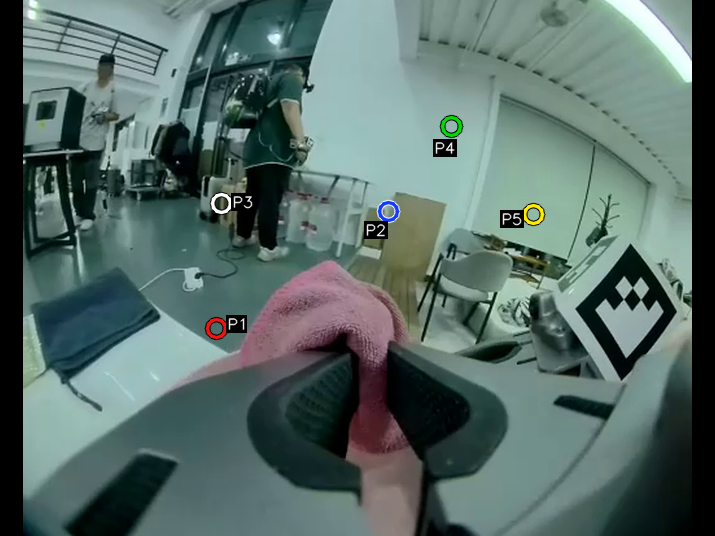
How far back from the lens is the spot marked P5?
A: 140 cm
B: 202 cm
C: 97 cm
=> B
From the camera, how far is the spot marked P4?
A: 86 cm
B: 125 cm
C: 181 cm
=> C
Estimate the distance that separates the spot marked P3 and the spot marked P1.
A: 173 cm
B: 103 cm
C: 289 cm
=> A
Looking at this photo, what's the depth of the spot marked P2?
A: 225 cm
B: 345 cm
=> A
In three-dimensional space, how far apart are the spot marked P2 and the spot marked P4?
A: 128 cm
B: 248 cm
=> A
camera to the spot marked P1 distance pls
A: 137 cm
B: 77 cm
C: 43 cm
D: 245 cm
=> B
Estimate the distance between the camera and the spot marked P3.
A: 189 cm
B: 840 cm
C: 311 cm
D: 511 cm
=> A
